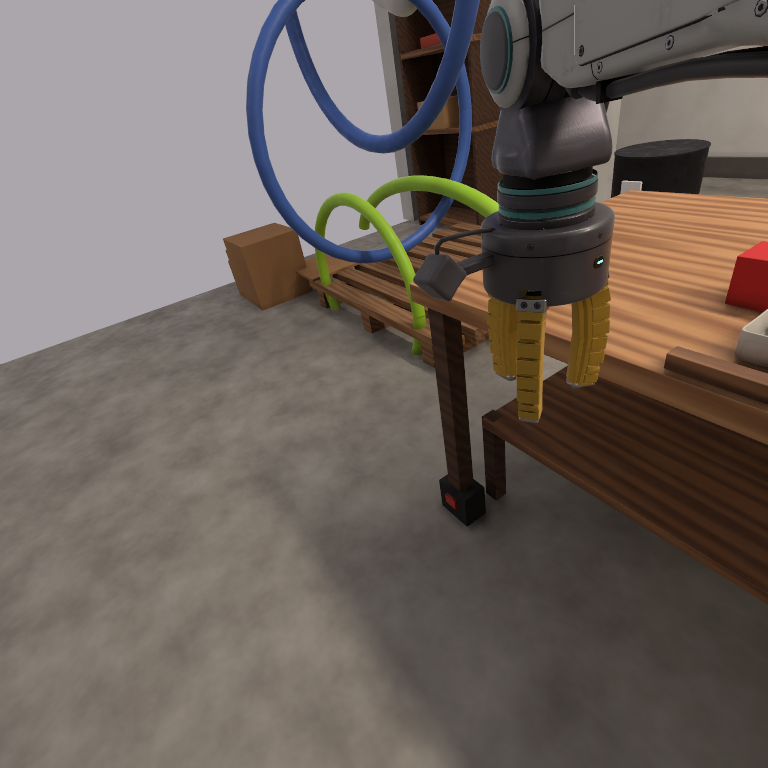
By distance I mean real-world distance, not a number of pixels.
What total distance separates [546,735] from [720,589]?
2.073 ft

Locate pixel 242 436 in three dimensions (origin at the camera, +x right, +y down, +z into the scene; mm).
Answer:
(-685, 254, 2174)

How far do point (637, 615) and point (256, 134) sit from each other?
7.330ft

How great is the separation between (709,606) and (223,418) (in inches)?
82.11

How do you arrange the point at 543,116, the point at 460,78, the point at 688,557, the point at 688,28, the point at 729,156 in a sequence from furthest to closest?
1. the point at 729,156
2. the point at 460,78
3. the point at 688,557
4. the point at 543,116
5. the point at 688,28

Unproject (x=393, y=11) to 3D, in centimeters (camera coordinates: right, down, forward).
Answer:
(4.7, -184.2, 222.1)

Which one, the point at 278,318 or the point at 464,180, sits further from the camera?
the point at 464,180

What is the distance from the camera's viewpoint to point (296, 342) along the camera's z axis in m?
2.932

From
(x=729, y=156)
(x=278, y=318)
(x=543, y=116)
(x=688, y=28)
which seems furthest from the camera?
(x=729, y=156)

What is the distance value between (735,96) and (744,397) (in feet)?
16.905

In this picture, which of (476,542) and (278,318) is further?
(278,318)

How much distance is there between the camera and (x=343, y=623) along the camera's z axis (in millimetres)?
1323

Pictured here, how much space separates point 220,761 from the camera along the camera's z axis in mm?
1089

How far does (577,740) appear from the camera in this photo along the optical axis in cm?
101.1

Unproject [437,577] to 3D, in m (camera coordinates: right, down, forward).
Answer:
(0.166, 0.601, 1.395)

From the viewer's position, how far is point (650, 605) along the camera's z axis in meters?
1.223

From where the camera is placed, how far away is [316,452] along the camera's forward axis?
1985 millimetres

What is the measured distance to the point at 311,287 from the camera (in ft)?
11.976

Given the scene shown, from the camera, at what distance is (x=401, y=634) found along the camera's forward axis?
1.269m

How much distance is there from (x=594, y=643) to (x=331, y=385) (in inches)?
64.84

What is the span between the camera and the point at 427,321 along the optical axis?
2468 millimetres

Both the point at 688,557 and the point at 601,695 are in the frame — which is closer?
the point at 601,695

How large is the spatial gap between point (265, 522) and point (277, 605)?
356 mm
